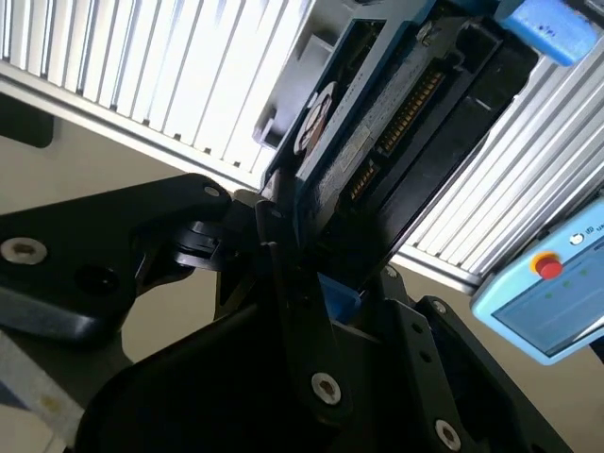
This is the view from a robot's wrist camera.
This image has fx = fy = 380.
What's the z-distance of the point at <348, 297> from the camera, in inches?
4.5in

I need to know which of the point at <301, 131> and the point at <161, 229> is farther from the camera.
the point at <301, 131>

what is distance of the point at <193, 49> to the camera
Answer in inches.
16.2in

Please report the distance between the lens and the point at <251, 267>. Answer in inches.
4.2in

Would the point at <512, 259> be farther from the viewpoint than the point at <307, 280>? Yes or no?
yes

Distance between the point at <512, 259> and the point at <193, 49> please
Answer in inches.
20.2in

need distance the point at <307, 280> to the point at <161, 229>
Answer in inches.
1.5in

